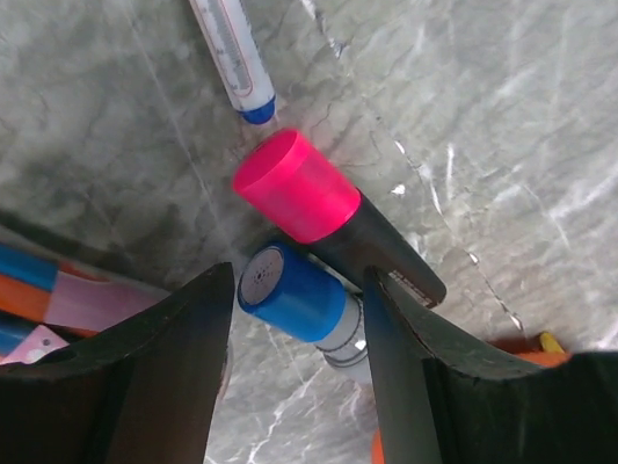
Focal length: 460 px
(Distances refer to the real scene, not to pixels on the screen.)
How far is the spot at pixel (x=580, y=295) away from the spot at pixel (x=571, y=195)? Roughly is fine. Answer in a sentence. Going straight from the spot at pixel (x=580, y=295) to the spot at pixel (x=571, y=195) covers 8 cm.
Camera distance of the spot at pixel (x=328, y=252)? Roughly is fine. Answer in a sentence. Judging by eye, the spot at pixel (x=328, y=252) is 15 cm from the camera.
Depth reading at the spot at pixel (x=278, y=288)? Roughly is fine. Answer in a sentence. In camera coordinates, the spot at pixel (x=278, y=288) has a depth of 15 cm.
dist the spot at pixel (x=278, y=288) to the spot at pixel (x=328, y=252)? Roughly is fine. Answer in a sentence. A string stretched from the spot at pixel (x=278, y=288) to the spot at pixel (x=328, y=252) would measure 2 cm.
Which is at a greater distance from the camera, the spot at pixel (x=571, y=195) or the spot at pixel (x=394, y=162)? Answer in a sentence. When the spot at pixel (x=571, y=195) and the spot at pixel (x=394, y=162) are compared by camera distance, the farther is the spot at pixel (x=571, y=195).
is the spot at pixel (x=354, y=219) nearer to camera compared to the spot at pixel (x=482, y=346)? No
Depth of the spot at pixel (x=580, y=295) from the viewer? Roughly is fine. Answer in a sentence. Relative to the camera, the spot at pixel (x=580, y=295) sits at a depth of 22 cm.
